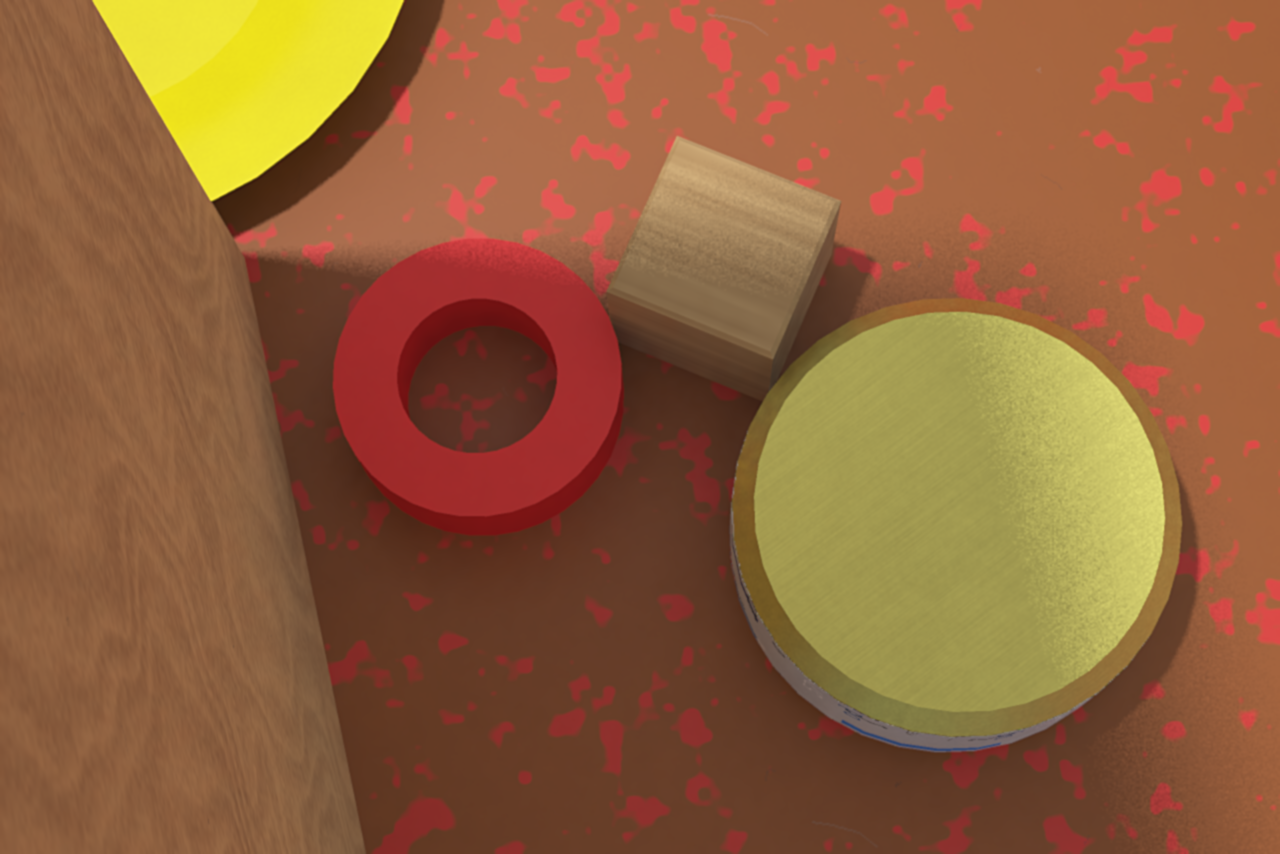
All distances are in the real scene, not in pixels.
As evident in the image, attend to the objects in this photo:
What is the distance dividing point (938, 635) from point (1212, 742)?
6.9cm

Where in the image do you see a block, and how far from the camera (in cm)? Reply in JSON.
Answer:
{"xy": [722, 268], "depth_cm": 44.4}

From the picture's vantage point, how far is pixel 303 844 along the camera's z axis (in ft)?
1.225

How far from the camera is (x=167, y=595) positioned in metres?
0.305

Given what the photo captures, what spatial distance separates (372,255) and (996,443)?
0.455 feet

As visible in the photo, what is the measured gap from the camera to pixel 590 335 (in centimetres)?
45.8

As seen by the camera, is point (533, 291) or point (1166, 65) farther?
point (1166, 65)

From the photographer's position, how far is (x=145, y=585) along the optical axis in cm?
29.1

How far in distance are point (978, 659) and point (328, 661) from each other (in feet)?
0.429

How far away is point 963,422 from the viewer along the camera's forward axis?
43.5cm

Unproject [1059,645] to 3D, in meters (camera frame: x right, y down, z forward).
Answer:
(0.078, 0.040, 0.424)

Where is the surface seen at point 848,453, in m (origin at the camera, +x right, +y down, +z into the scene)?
(0.039, 0.005, 0.434)

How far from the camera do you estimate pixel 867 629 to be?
42.6cm

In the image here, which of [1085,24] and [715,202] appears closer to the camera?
[715,202]

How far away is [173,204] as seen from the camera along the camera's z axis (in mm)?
396

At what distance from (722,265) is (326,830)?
0.131 meters

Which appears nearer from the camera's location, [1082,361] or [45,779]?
[45,779]

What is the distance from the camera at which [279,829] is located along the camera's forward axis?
13.88 inches
